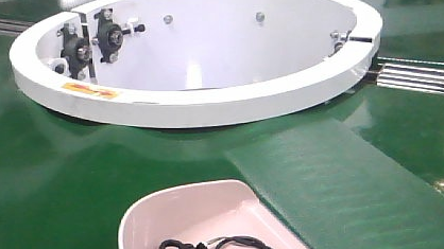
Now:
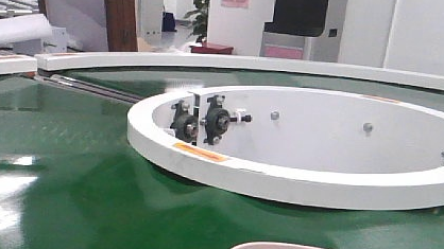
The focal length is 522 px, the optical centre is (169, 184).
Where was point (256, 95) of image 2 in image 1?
[145, 1]
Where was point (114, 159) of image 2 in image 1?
[4, 109]
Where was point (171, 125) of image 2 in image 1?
[61, 53]
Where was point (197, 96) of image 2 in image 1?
[82, 15]
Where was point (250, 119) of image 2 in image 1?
[143, 28]
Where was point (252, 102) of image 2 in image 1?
[142, 9]
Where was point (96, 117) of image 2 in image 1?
out of view
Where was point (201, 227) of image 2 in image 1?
[105, 173]
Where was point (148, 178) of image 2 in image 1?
[44, 124]
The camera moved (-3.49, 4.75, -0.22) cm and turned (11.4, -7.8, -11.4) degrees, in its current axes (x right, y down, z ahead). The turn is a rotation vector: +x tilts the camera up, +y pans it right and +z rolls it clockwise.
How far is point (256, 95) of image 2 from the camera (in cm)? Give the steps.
In image 1: (145, 1)
Lens distortion: small
Without the rotation = (145, 1) rotated by (-11.4, 7.8, 11.4) degrees = (241, 116)
Parallax in y = 116 - 95 = 21 px
Pixels from centre = 116 - 184 = -68 px
Depth = (focal length * move down - pixels from centre * move ahead) / parallax = (522 * 4.75 - (-68) * (-0.22)) / 21 = (2479.5 - 14.96) / 21 = 2464.54 / 21 = 117.4 cm
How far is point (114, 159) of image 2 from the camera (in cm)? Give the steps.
In image 1: (4, 109)
Lens distortion: small
Without the rotation = (4, 109) rotated by (-11.4, 7.8, 11.4) degrees = (88, 191)
Parallax in y = 191 - 159 = 32 px
Pixels from centre = 191 - 184 = 7 px
Depth = (focal length * move down - pixels from centre * move ahead) / parallax = (522 * 4.75 - 7 * (-0.22)) / 32 = (2479.5 - (-1.54)) / 32 = 2481.04 / 32 = 77.5 cm
